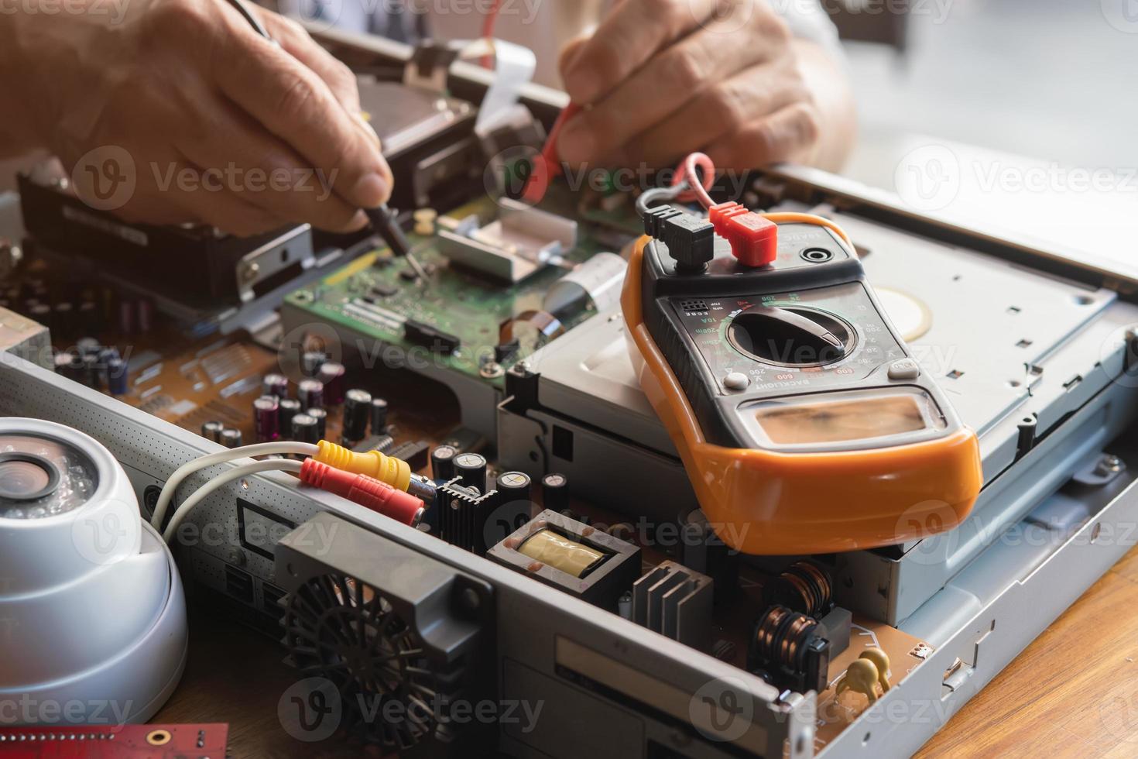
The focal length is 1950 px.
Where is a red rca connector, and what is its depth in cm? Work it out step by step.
Position in the image: (365, 492)
Edges: (300, 467), (423, 514)
Size in the image = √((423 − 300)² + (514 − 467)²) = 132 px
Physical size ≈ 4.2 cm
Distance = focal length × physical size / size in the image = 1950 × 4.2 / 132 = 62.0 cm
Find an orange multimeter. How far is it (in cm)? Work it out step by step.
Position in the image: (796, 396)
Edges: (639, 242), (932, 533)
Size in the image = √((932 − 639)² + (533 − 242)²) = 413 px
Physical size ≈ 12.6 cm
Distance = focal length × physical size / size in the image = 1950 × 12.6 / 413 = 59.5 cm
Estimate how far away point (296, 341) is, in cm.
78.9
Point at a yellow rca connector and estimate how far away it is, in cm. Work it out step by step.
Position in the image: (365, 463)
Edges: (317, 450), (409, 477)
Size in the image = √((409 − 317)² + (477 − 450)²) = 96 px
Physical size ≈ 3.2 cm
Distance = focal length × physical size / size in the image = 1950 × 3.2 / 96 = 65.0 cm
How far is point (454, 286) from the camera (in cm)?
80.3
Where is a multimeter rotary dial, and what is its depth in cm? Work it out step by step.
Position in the image: (791, 336)
Edges: (728, 330), (856, 341)
Size in the image = √((856 − 728)² + (341 − 330)²) = 128 px
Physical size ≈ 4.1 cm
Distance = focal length × physical size / size in the image = 1950 × 4.1 / 128 = 62.5 cm
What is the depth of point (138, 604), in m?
0.606
